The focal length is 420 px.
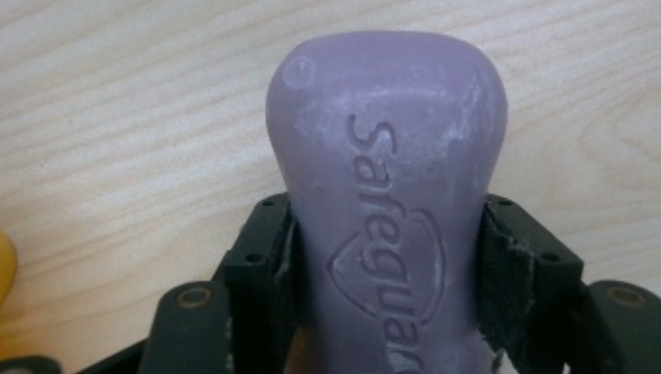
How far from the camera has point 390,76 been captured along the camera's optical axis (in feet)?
0.246

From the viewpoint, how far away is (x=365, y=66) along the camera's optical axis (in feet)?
0.250

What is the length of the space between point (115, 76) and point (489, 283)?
0.138m

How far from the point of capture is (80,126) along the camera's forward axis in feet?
0.491

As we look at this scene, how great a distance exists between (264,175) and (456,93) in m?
0.084

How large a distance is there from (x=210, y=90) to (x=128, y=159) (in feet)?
0.121

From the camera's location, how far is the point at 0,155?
151 millimetres

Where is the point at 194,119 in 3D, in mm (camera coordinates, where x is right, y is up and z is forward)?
(-46, 23, 147)

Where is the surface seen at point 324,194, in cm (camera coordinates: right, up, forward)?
(-0.1, -0.1, 7.9)

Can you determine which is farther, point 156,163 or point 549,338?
point 156,163

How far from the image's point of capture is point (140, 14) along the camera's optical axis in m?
0.150

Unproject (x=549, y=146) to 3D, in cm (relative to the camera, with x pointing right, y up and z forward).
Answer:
(7.4, 1.4, 13.8)

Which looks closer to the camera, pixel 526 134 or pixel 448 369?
pixel 448 369

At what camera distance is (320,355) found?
0.084m

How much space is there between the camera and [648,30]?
0.449 feet

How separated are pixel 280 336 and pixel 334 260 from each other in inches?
0.66

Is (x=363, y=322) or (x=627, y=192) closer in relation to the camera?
(x=363, y=322)

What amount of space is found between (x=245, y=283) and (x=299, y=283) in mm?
18

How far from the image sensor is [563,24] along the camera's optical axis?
13.9 cm

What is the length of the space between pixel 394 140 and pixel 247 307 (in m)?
0.039

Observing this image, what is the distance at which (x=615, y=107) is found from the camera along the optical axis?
0.137 meters
